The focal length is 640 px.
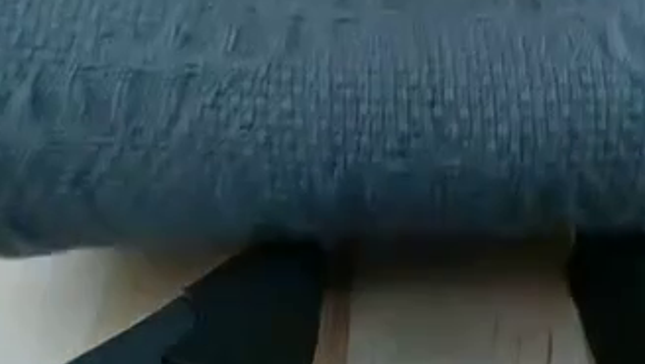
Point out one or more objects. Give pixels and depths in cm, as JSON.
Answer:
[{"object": "soft woven cloth towel", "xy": [356, 115], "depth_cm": 8.5}]

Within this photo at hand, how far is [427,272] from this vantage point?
0.110m

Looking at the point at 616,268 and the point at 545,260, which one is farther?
the point at 545,260

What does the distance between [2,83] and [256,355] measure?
5.0 cm

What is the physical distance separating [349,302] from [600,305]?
4.1 cm

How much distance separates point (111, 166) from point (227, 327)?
0.108ft

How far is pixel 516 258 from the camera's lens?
0.109 m

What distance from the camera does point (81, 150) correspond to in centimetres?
8.9

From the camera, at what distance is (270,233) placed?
0.094m

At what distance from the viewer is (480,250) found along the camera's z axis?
0.361ft

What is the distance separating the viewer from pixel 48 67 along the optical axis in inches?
3.50

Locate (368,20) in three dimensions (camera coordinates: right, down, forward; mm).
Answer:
(7, -24, 93)

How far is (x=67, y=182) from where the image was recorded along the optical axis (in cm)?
9.1

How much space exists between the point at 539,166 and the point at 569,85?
12mm

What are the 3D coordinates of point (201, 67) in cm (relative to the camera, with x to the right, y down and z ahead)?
(-1.6, -1.6, 8.8)

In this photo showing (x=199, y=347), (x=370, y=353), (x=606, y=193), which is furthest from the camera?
(x=370, y=353)

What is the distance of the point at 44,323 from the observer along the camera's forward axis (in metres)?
0.112

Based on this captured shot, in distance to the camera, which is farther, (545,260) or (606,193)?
(545,260)
